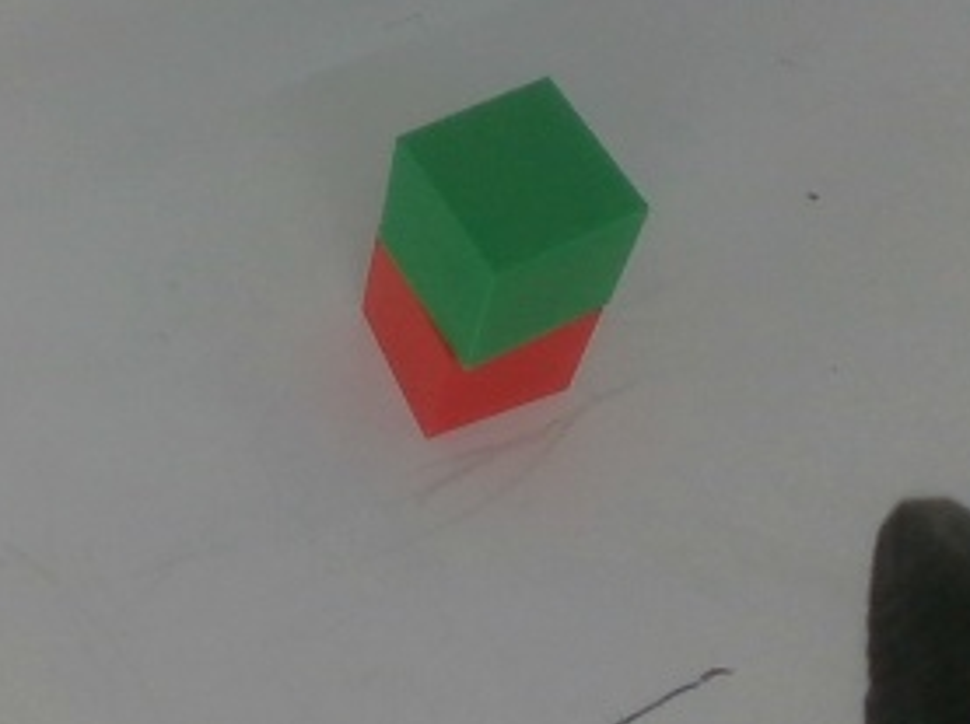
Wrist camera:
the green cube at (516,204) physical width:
6.7 centimetres
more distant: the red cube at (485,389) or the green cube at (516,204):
the red cube
